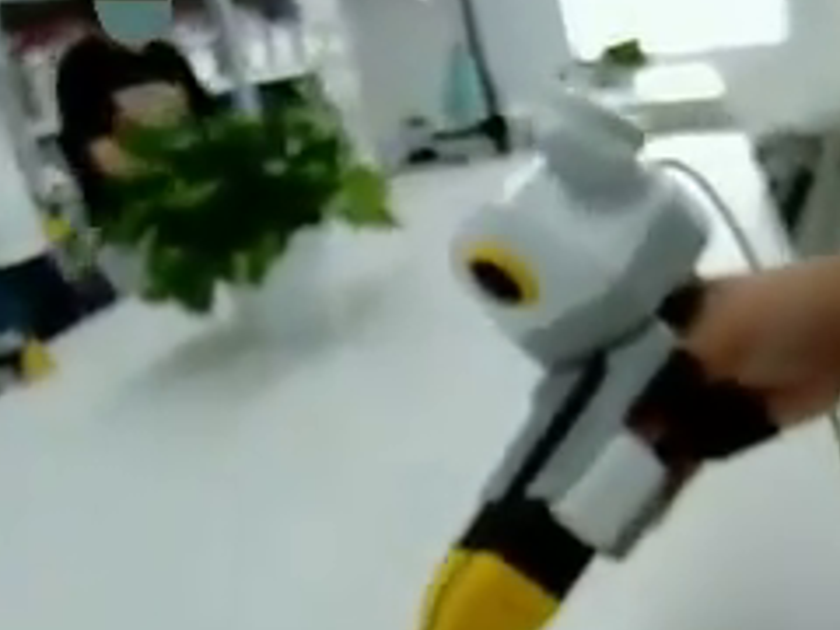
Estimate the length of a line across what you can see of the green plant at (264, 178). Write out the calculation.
Physical size ~ 29.0 cm
Opposite edges: (121, 244), (347, 140)
Size in pixels = sqrt((347 - 121)**2 + (244 - 140)**2) = 249 px
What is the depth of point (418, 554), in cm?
45.9
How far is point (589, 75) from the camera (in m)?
3.691
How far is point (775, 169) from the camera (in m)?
1.038
